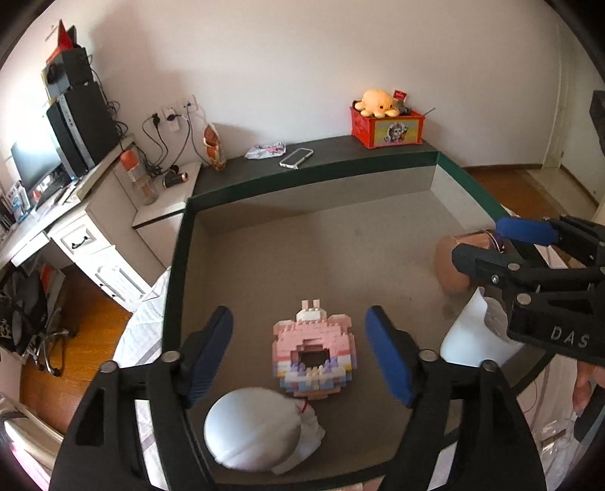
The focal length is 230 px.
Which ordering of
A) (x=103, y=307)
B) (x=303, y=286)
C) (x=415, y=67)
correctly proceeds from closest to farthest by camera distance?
1. (x=303, y=286)
2. (x=415, y=67)
3. (x=103, y=307)

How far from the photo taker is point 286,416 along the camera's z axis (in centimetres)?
8.1

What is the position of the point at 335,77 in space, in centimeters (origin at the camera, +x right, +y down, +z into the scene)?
(18.5, -80.4, 87.2)

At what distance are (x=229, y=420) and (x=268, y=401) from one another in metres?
0.019

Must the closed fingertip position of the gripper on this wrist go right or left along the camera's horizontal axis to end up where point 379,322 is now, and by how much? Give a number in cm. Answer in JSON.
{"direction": "right", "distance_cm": 3.7}

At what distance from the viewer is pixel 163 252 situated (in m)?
0.953

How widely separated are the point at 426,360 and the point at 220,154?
3.582 feet

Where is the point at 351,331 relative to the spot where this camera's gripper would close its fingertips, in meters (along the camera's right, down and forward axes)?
(0.040, 0.024, 0.026)

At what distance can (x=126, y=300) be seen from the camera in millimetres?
902

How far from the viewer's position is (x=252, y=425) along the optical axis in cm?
7.3

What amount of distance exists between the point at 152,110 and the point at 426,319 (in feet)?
4.000

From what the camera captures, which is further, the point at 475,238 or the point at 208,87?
the point at 208,87

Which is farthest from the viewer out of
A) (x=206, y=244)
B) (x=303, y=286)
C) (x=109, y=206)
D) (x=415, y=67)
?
(x=415, y=67)

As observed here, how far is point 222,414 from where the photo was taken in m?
0.075

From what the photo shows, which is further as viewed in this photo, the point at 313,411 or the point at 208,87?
the point at 208,87

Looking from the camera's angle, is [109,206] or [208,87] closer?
[109,206]

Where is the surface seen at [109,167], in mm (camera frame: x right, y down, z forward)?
(-762, -333, 680)

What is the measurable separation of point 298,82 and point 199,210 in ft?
3.226

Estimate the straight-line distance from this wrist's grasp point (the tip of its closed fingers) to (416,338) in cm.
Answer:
9.2

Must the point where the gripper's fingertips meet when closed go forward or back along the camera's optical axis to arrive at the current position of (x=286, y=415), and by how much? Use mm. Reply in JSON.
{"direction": "back", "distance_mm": 49}

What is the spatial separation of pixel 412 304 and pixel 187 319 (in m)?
0.167

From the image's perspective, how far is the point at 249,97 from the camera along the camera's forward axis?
0.880m

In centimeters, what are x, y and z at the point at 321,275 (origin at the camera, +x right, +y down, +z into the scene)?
(2.1, 2.3, 19.2)

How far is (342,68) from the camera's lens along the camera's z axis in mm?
838

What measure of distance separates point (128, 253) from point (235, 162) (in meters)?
0.637

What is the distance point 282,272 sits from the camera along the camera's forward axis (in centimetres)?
19.9

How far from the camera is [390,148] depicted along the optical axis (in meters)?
0.953
